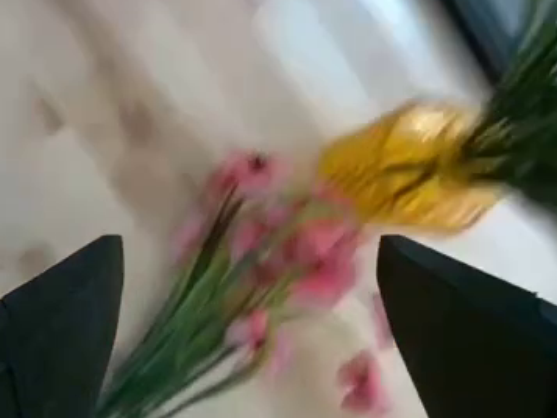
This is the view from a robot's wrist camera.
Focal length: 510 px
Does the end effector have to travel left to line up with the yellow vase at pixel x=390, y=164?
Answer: no
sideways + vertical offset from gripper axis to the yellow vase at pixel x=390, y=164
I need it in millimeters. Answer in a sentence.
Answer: It's 80 mm right and 33 mm down in the gripper's frame.
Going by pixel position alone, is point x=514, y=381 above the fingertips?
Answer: No.
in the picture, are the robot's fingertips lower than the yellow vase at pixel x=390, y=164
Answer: Yes.
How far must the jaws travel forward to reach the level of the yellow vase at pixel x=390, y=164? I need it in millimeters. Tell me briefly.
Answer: Looks like 153 mm.
